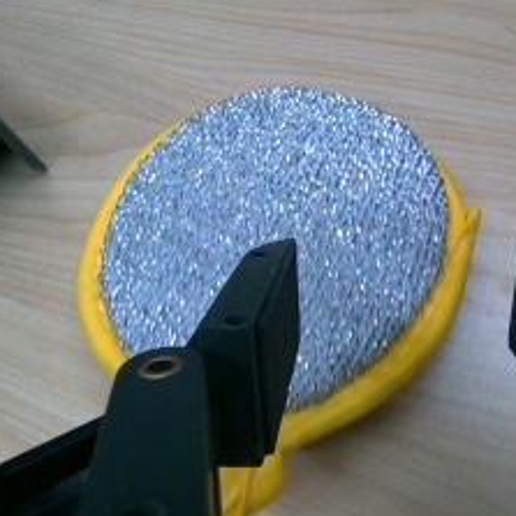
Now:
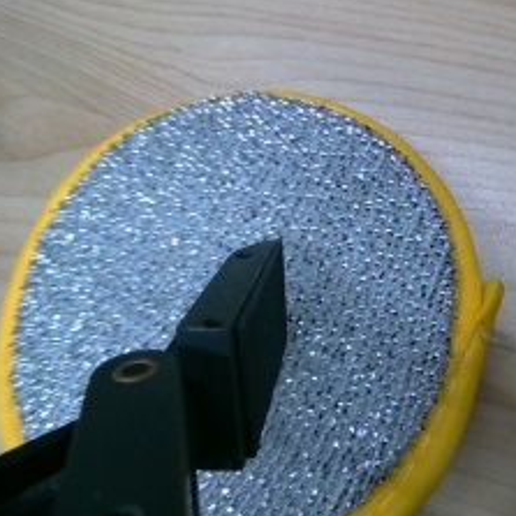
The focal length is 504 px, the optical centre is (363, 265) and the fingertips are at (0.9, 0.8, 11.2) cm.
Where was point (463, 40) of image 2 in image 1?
[439, 76]
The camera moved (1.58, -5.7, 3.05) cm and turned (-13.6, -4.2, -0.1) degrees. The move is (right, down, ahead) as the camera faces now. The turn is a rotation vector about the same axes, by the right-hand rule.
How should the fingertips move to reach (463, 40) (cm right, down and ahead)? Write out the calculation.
Match in image 1: (439, 76)
Lens distortion: small
With the camera's turn undone = (439, 76) rotated by (13.6, 4.2, 0.1) degrees = (491, -81)
Shift in y = -81 - 40 = -121 px
Pixels from centre = -81 - 265 = -346 px
Depth = (focal length * move down - pixels from centre * move ahead) / shift = (504 * (-5.7) - (-346) * 3.05) / (-121) = (-2872.8 - (-1055.3)) / (-121) = -1817.5 / (-121) = 15.0 cm
Right of the camera = (x - centre x) * depth / focal length = (463 - 363) * 15.0 / 504 = 3.0 cm
Down from the camera = (y - centre y) * depth / focal length = (40 - 265) * 15.0 / 504 = -6.7 cm
Offset = (right, down, depth) - fingertips = (3.0, -6.7, 15.0) - (0.9, 0.8, 11.2) = (2.1, -7.5, 3.8) cm
Is that point where the fingertips would close? no
